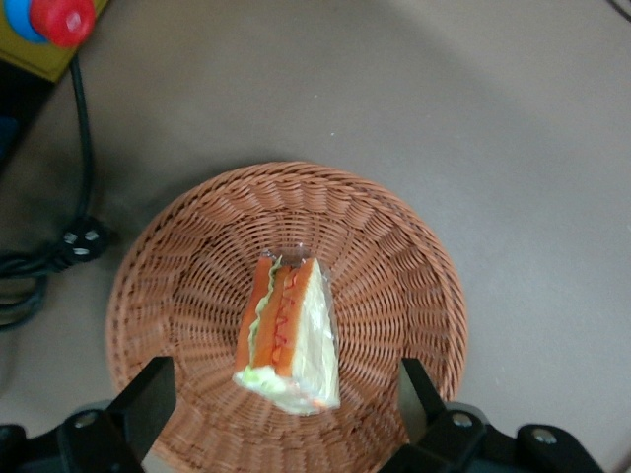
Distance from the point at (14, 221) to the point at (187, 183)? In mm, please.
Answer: The distance is about 157 mm.
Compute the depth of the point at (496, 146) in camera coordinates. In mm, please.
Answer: It's 351 mm away.
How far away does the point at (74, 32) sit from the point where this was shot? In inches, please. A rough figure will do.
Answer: 10 in.
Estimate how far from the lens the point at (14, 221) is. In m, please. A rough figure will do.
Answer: Looks like 0.34 m.
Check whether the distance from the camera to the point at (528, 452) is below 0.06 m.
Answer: no
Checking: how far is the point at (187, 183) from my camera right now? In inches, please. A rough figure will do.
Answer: I'd say 13 in.
